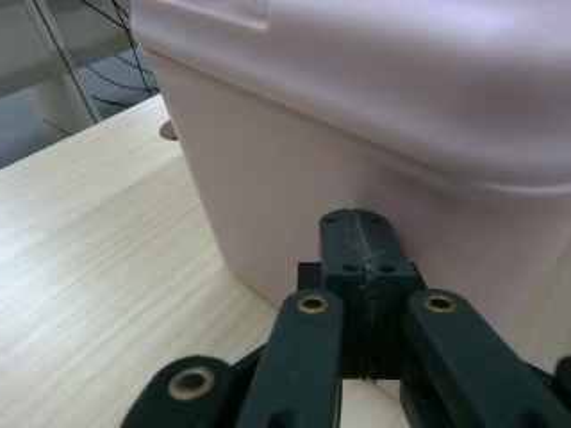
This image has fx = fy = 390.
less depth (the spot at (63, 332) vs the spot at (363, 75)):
spot at (363, 75)
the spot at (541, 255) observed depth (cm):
8
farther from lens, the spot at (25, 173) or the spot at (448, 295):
spot at (25, 173)
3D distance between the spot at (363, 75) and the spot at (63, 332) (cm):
21
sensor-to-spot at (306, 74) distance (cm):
9
